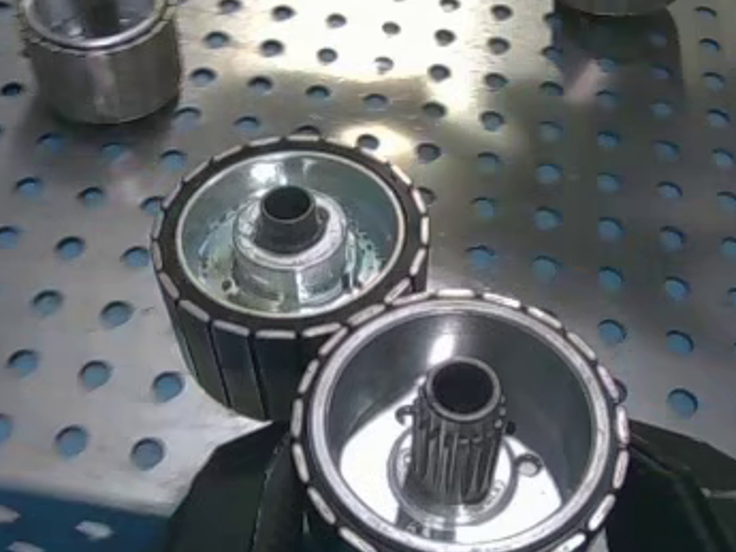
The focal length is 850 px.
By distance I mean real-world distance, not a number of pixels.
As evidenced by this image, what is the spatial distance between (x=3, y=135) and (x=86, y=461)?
0.301ft

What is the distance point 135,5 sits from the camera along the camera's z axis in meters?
0.201

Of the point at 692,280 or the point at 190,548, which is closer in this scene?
the point at 190,548

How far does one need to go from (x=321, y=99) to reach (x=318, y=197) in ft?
0.341

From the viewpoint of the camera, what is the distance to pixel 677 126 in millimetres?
221

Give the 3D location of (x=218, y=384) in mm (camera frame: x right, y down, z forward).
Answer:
(-22, 17, 126)

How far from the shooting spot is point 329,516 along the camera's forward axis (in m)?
0.090

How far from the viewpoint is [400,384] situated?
4.23 inches

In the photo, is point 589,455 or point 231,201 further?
point 231,201

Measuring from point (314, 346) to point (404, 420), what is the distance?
0.016m

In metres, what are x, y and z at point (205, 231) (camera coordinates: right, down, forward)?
(-0.024, -0.006, 0.123)

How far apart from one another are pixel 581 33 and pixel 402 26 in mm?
50

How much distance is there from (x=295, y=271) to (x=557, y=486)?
0.044 meters

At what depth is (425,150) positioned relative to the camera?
21.0 centimetres

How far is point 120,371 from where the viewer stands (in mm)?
164

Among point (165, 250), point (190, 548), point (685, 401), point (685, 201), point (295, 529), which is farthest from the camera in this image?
point (685, 201)

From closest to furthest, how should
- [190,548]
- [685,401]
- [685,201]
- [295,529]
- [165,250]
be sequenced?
[190,548] → [295,529] → [165,250] → [685,401] → [685,201]

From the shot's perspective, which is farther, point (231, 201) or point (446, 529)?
point (231, 201)

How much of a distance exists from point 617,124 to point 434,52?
5.2 centimetres

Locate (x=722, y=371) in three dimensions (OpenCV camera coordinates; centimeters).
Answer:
(7.4, 2.0, 17.3)

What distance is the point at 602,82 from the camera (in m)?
0.229

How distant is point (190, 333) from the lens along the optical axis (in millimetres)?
118

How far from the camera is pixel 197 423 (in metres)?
0.158
